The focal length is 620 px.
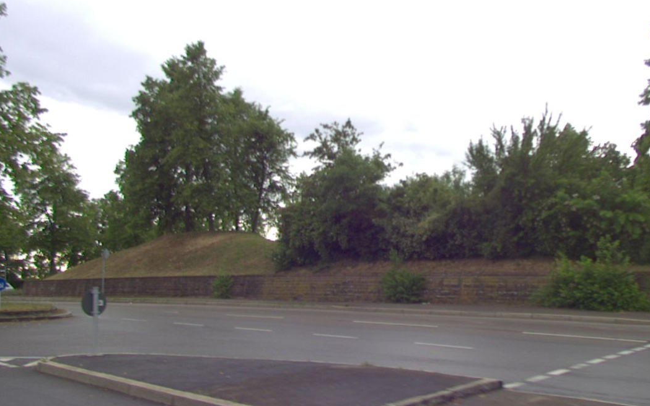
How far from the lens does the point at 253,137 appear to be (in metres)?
53.8

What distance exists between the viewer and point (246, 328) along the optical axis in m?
15.4

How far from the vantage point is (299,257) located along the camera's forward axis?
1207 inches

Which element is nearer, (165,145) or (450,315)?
(450,315)

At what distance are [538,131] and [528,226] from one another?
12.3 feet

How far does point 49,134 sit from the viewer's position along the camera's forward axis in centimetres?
2302

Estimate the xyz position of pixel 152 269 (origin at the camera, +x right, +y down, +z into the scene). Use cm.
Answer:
(-1133, 432, 4126)

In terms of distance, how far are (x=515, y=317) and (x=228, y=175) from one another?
33.2 m

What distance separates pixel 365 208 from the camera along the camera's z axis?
91.1 feet

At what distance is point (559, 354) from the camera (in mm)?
9897

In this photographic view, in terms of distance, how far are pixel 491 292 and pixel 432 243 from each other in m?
4.42

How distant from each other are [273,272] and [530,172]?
14.0 metres

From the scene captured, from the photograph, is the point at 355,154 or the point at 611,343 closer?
the point at 611,343

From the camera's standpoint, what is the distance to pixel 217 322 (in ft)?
58.4

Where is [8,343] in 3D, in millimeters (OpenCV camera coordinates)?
(-6342, 2756, 12551)

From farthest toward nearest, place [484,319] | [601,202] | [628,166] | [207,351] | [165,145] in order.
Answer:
[165,145] > [628,166] > [601,202] > [484,319] > [207,351]

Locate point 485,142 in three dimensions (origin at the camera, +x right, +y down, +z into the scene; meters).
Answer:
(6.82, -2.46, 26.14)

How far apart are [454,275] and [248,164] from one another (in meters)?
28.9

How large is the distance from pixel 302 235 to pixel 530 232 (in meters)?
11.3

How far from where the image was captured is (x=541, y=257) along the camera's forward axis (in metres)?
22.4

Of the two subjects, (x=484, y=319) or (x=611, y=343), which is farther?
(x=484, y=319)

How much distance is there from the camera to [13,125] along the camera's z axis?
22.6 metres

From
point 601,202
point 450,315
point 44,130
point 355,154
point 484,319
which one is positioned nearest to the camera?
point 484,319
